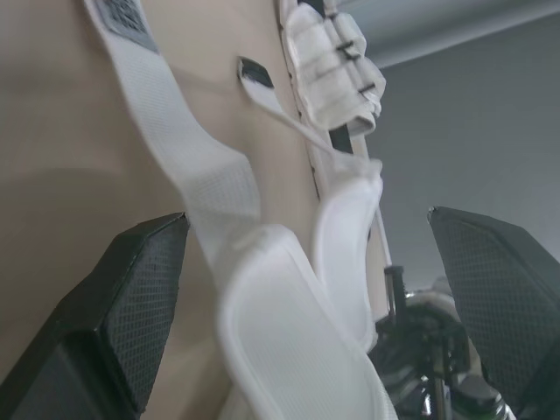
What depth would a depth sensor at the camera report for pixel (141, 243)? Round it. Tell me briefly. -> Maybe 0.07 metres.
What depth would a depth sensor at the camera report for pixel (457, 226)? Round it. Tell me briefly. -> Maybe 0.09 metres.
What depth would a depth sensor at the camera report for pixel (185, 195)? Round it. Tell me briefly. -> Maybe 0.11 metres.
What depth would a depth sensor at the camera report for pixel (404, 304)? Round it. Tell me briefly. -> Maybe 0.27 metres.
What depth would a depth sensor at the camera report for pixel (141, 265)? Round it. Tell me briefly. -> Maybe 0.07 metres.
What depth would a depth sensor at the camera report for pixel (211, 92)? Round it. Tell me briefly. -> Maybe 0.18 metres.
